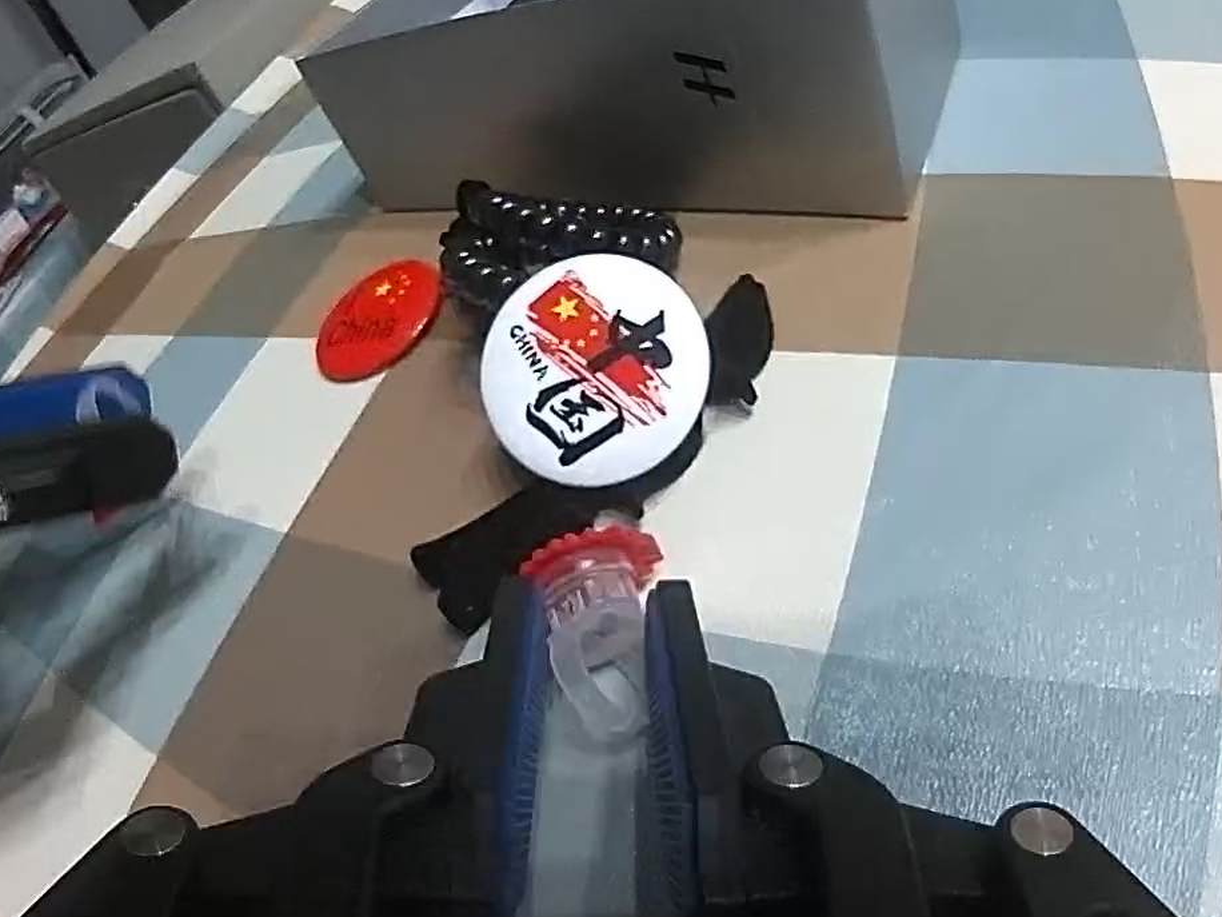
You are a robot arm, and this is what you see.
What width must the gripper clear to close on the white round badge at (592, 370), in inches? Number only.
1.7
For the white round badge at (592, 370) and the round red badge at (392, 303), which is farther from the camera?
round red badge
How far does the round red badge at (392, 303) sit from the grey box at (757, 39), in inches? Number only.
4.7
